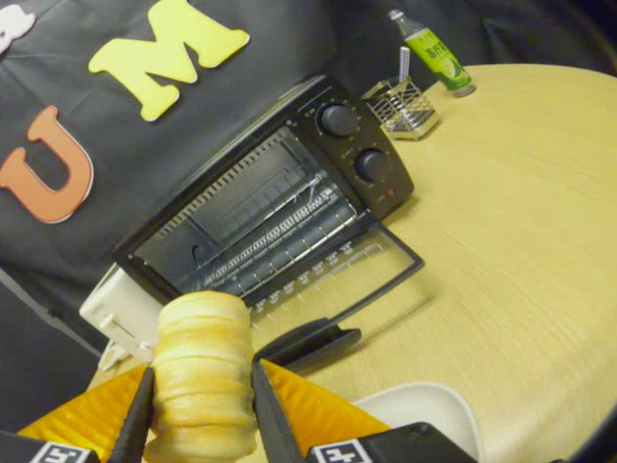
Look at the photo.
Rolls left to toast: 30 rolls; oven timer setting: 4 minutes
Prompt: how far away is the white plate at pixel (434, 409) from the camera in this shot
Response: 14.8 centimetres.

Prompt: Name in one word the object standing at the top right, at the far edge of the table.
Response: Bottle.

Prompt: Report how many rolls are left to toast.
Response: There are 30 rolls left to toast.

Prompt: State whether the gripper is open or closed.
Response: Closed around an object.

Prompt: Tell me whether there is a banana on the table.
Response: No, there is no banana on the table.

